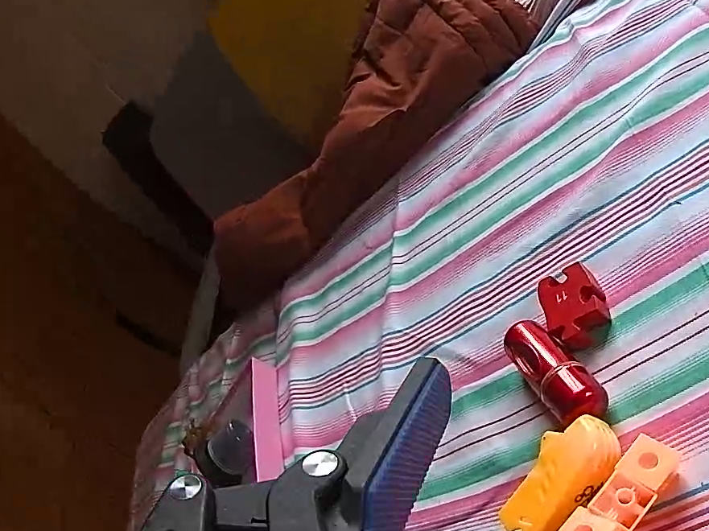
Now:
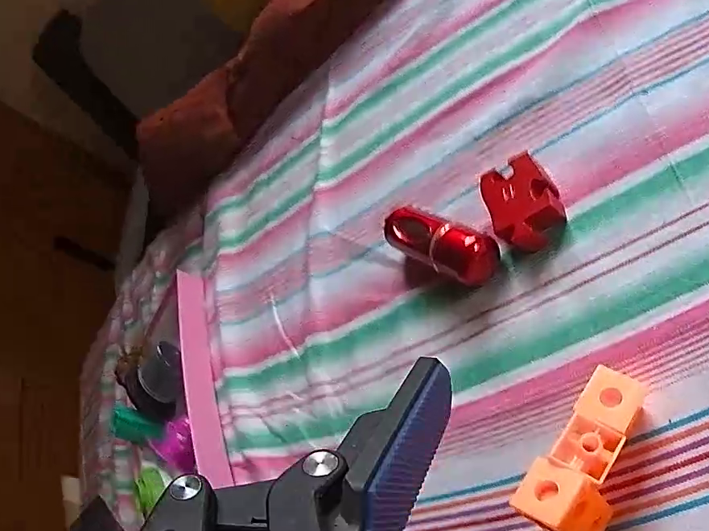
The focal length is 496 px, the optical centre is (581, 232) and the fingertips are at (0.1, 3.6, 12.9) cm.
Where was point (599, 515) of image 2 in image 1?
out of view
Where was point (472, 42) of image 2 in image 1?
[527, 163]
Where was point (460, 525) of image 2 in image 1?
out of view
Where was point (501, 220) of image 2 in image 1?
[554, 321]
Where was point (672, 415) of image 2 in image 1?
[704, 478]
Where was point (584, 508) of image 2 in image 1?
out of view
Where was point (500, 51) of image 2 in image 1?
[552, 171]
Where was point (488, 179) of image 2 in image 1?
[544, 284]
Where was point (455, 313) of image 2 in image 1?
[514, 402]
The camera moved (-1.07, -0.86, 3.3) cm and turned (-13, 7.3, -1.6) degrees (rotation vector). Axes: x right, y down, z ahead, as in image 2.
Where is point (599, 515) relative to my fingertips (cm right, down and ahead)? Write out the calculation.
Match in image 1: out of view, so can't triangulate
Depth ≈ 15.4 cm
Right of the camera ≈ 0.6 cm
Down from the camera ≈ 10.0 cm
Offset = (right, down, depth) - fingertips = (0.6, 10.0, 15.4) - (0.1, 3.6, 12.9) = (0.5, 6.4, 2.5) cm
Between the fingers? no
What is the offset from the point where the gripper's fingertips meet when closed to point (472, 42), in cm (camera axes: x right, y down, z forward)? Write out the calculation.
Match in image 1: (527, 163)
Lens distortion: too large to triangulate
Depth ≈ 31.4 cm
Right of the camera ≈ -7.4 cm
Down from the camera ≈ -12.9 cm
Offset = (right, down, depth) - fingertips = (-7.4, -12.9, 31.4) - (0.1, 3.6, 12.9) = (-7.5, -16.5, 18.5) cm
Between the fingers? no
